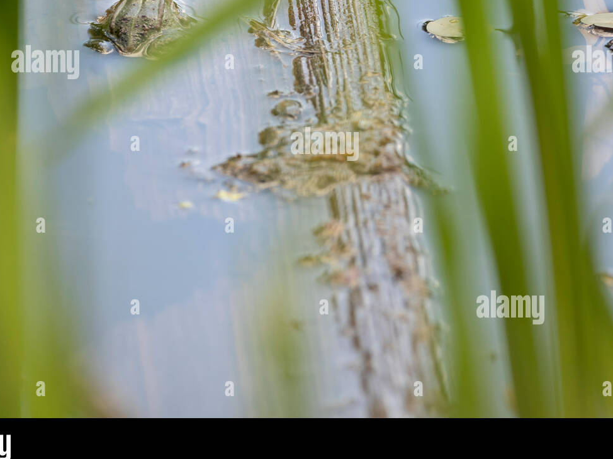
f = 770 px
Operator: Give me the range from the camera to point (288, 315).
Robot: Roughly 0.369 m
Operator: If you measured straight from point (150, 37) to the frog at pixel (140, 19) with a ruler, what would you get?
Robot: Roughly 0.015 m
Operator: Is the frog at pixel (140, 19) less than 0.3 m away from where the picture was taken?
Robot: No
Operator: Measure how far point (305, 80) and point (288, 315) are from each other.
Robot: Roughly 0.202 m
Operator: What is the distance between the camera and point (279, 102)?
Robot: Roughly 0.504 m
